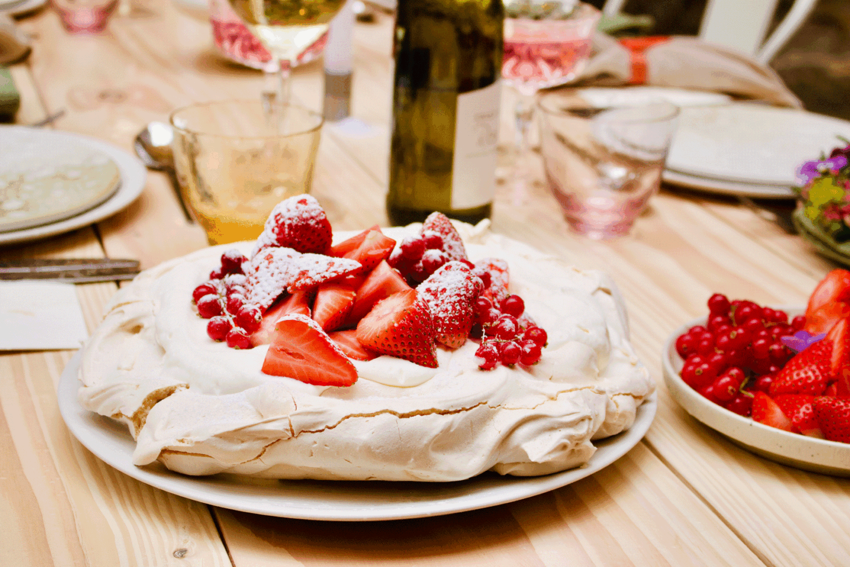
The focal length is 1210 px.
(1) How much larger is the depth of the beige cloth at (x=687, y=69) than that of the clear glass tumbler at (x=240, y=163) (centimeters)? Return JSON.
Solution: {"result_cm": 32.8}
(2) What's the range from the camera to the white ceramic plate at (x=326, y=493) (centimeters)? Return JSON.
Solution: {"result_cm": 52.4}
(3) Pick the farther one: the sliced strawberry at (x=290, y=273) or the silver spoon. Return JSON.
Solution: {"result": "silver spoon"}
